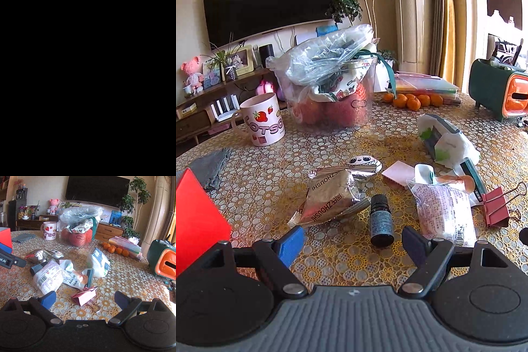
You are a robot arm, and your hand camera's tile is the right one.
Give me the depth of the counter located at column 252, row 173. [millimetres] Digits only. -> 327
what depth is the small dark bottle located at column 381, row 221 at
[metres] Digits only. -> 0.20
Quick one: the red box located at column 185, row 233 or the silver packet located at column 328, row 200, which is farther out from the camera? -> silver packet
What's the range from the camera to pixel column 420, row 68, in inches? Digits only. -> 59
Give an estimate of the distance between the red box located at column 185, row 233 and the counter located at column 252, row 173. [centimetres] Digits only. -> 20
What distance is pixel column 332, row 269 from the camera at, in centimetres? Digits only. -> 19
